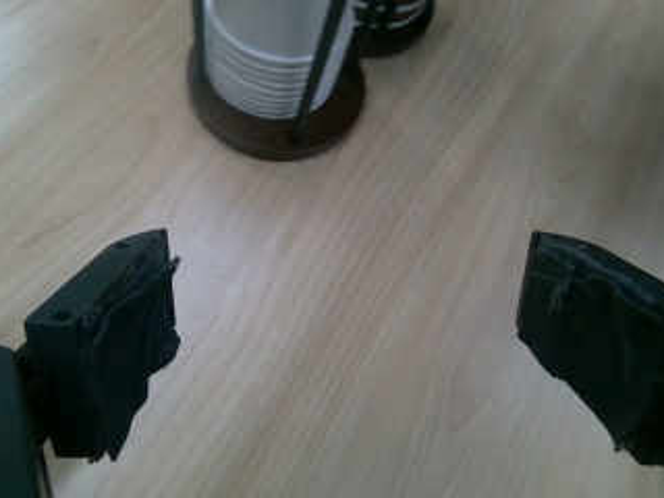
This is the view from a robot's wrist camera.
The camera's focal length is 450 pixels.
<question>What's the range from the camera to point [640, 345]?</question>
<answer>2.7 in</answer>
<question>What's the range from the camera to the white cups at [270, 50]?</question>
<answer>8.3 in</answer>
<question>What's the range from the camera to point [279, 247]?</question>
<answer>9.4 in</answer>
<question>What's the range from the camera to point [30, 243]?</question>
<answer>8.3 in</answer>
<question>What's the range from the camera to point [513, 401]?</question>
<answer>9.4 in</answer>
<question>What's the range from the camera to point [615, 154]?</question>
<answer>12.6 in</answer>
